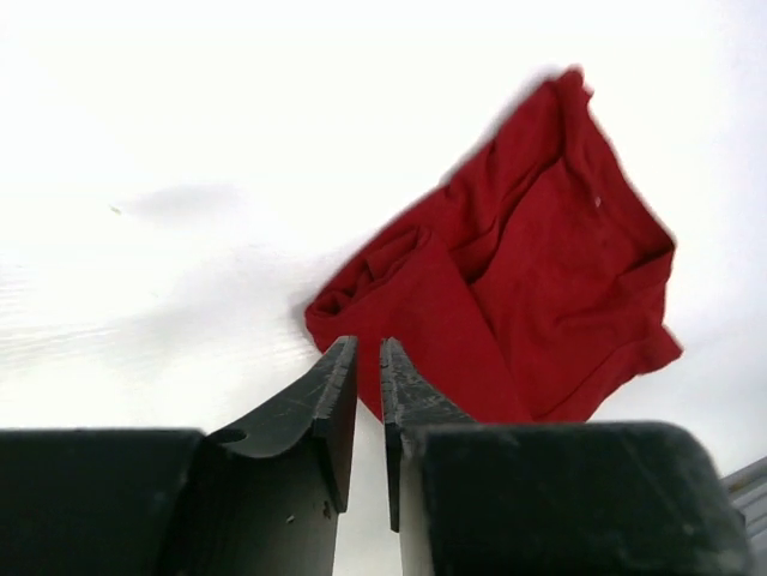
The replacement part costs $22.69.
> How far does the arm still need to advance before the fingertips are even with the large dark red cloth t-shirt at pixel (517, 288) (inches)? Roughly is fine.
Approx. 5 inches.
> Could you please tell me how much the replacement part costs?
The replacement part costs $22.69.
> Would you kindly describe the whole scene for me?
A crumpled piece of dark red fabric lies on a plain, bright white surface. The two dark fingers of a gripper reach in from the bottom of the view, partly overlapping the fabric. Soft shadows fall on the white surface to the left of the fabric.
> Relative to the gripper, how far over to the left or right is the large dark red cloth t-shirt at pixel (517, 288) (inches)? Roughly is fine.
4 inches right.
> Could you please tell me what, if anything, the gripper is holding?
The gripper does not appear to be holding anything, as there is an open gap between its fingers.
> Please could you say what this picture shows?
The picture shows a rumpled dark red cloth on a white surface, seen past the black fingers of a gripper.
